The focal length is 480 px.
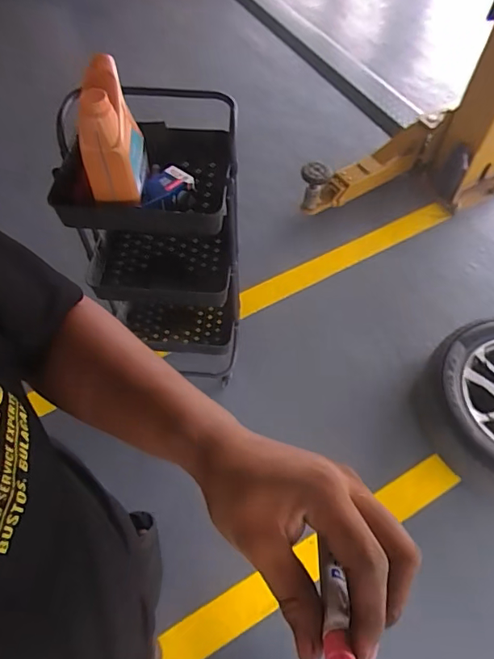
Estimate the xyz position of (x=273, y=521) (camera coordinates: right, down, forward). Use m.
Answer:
(0.014, 0.105, 0.262)

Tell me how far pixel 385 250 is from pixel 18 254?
1.633 meters

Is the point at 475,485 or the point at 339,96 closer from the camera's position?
the point at 475,485

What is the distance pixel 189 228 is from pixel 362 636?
90.3 centimetres

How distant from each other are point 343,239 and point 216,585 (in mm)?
1310

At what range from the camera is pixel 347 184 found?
6.193ft

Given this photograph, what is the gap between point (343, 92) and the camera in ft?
7.736

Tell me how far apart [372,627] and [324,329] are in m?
1.540

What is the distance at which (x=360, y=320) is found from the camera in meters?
1.734

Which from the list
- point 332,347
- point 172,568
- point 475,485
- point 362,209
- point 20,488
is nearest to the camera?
point 20,488

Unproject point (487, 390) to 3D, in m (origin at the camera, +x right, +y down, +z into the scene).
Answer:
(0.711, 0.180, 1.406)

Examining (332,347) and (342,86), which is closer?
(332,347)

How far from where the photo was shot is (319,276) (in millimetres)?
1797

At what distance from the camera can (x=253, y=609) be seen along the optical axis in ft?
4.053

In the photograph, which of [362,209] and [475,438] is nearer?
[475,438]

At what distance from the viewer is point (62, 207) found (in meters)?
1.045

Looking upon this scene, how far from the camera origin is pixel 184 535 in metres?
1.204

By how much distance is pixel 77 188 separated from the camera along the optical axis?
3.548ft

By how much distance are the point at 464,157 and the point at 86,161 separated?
56.20 inches

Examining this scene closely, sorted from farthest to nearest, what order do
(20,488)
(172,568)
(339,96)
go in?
(339,96), (172,568), (20,488)

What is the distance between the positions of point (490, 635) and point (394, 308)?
121.8 cm

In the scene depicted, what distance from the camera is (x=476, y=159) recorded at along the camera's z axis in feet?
5.961

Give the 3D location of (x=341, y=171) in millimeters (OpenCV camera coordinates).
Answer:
(379, -635, 1919)
